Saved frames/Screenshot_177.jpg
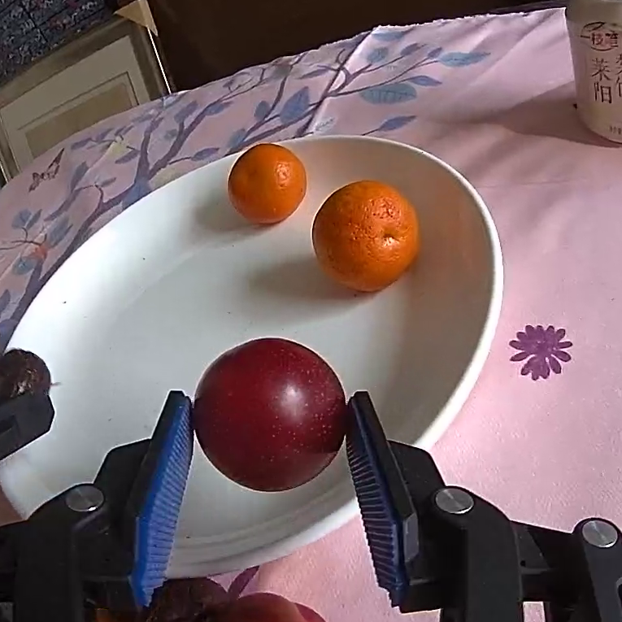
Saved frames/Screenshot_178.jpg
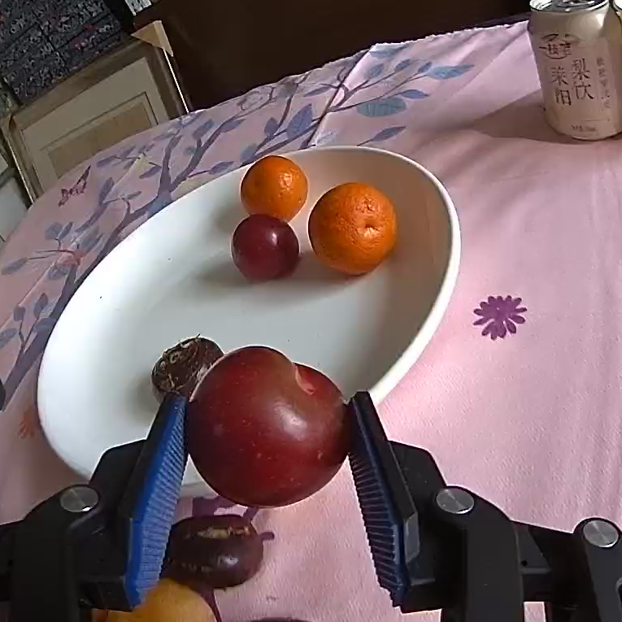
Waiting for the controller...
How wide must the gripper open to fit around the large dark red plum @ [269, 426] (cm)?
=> 3.8 cm
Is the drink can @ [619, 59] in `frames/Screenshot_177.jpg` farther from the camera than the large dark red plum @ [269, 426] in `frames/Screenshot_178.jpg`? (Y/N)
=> Y
